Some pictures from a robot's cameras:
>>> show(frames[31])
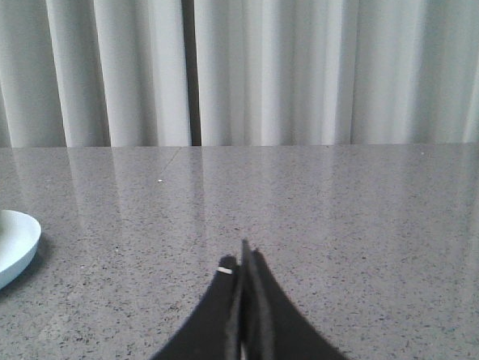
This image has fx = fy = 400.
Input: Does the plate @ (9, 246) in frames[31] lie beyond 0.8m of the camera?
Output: no
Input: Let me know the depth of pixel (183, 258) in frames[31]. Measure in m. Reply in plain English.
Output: It's about 0.356m away.
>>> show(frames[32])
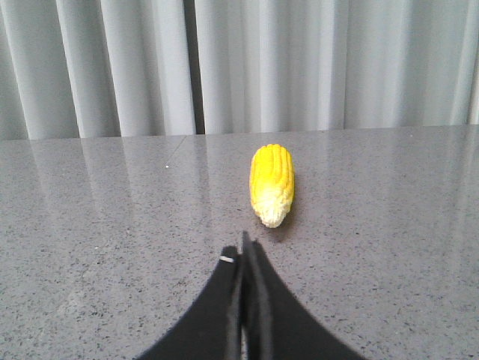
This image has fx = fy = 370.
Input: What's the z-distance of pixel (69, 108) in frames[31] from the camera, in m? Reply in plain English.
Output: Close to 0.744m.
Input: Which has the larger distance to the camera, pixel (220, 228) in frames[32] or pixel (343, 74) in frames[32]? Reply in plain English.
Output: Pixel (343, 74) in frames[32].
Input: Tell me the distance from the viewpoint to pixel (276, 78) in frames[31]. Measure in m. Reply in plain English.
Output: Estimated at 0.694m.
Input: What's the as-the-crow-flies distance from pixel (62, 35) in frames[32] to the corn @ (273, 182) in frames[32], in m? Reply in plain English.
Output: I get 0.567m.
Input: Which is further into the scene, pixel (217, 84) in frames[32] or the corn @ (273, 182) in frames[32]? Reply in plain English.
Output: I'd go with pixel (217, 84) in frames[32].
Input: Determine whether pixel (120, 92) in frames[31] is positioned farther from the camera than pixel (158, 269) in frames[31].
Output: yes
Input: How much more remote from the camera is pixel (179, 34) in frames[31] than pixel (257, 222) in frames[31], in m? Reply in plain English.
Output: by 0.279m
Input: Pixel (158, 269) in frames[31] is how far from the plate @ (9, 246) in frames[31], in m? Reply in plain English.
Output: roughly 0.151m
